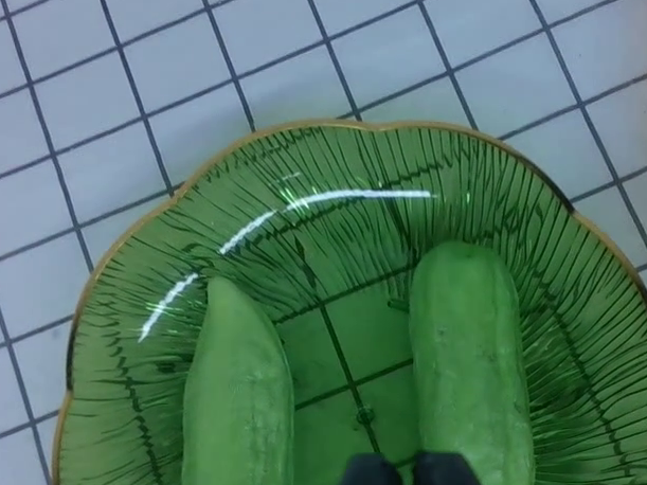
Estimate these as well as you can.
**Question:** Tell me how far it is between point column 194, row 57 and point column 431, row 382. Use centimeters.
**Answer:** 20.9 cm

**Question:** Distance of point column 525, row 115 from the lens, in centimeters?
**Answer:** 43.7 cm

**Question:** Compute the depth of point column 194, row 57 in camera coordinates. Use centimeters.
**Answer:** 47.8 cm

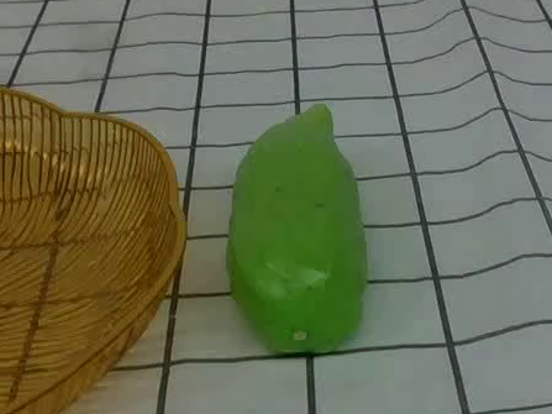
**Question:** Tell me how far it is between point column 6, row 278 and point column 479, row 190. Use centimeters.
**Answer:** 19.1 cm

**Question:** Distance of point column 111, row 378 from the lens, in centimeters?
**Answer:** 37.3 cm

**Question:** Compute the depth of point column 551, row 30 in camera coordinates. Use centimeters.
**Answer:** 60.9 cm

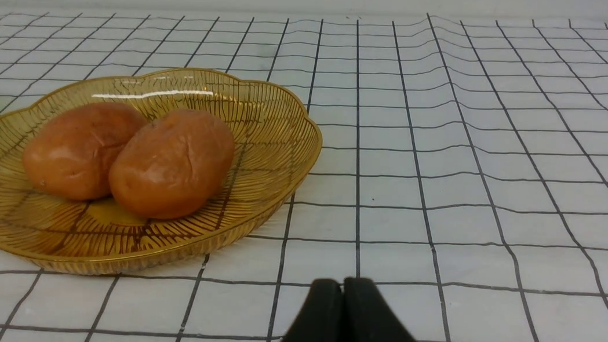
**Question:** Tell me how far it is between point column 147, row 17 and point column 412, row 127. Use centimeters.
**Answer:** 44.4 cm

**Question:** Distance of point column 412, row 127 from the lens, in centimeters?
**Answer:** 47.6 cm

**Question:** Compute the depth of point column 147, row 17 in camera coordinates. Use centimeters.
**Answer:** 74.1 cm

